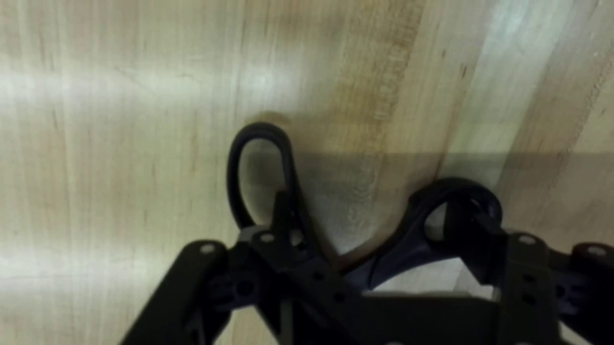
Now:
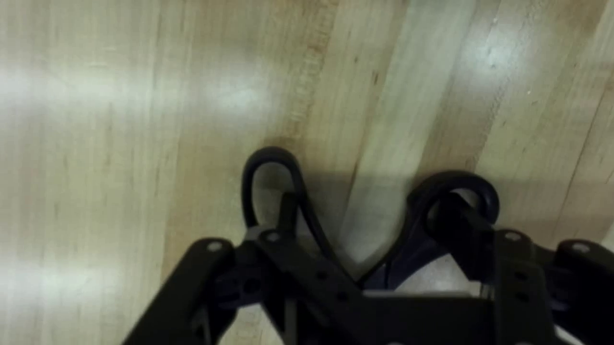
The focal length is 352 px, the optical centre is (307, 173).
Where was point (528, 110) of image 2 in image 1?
out of view
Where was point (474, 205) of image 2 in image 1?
moved
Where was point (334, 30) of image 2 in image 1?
[421, 24]
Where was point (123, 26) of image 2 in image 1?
[208, 34]
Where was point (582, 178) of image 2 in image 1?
out of view
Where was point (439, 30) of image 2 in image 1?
[535, 17]
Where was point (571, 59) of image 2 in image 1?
out of view
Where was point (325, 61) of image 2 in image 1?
[411, 56]
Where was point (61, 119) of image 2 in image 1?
[149, 129]
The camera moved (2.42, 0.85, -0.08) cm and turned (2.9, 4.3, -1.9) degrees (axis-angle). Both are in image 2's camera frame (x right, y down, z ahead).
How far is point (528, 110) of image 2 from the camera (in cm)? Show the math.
In image 1: out of view, so can't triangulate
Depth: about 15.5 cm
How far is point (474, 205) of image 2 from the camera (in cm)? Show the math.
In image 1: it moved, so can't triangulate
Depth: about 16.7 cm
